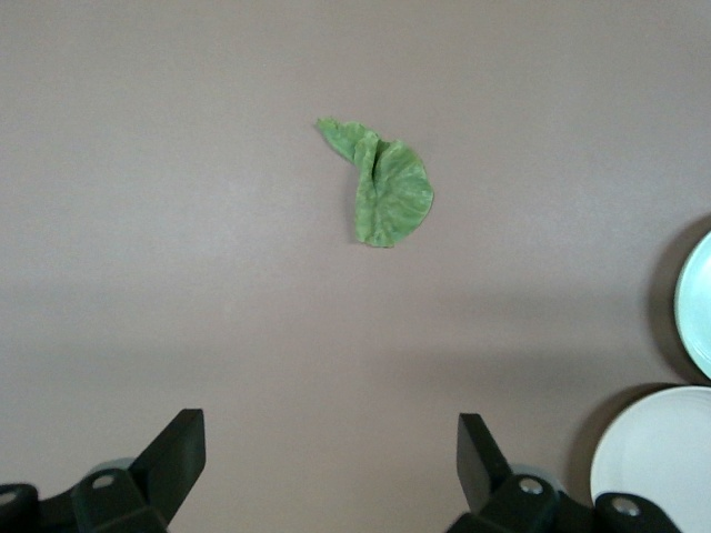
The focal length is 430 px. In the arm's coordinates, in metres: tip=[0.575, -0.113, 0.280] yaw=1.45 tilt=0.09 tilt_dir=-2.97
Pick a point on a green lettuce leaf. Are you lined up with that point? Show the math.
Green lettuce leaf: at (393, 194)
Spot straight below the gripper: (357, 330)
Gap right in the picture: about 0.040 m
Gap up in the picture: about 0.139 m
Picture right, in the arm's axes = (cos(yaw), sin(yaw)) = (cos(1.45), sin(1.45)) = (0.121, 0.993)
Picture up, in the arm's axes = (-sin(yaw), cos(yaw)) = (-0.993, 0.121)
Move = gap right * picture right + gap up * picture up = 0.040 * (0.121, 0.993) + 0.139 * (-0.993, 0.121) = (-0.133, 0.057) m
Target = tip + move = (0.575, -0.113) + (-0.133, 0.057) = (0.442, -0.056) m
Length of the move = sqrt((-0.133)^2 + 0.057^2) = 0.145 m
Lined up (within 0.02 m)? 0.145 >= 0.02, so no
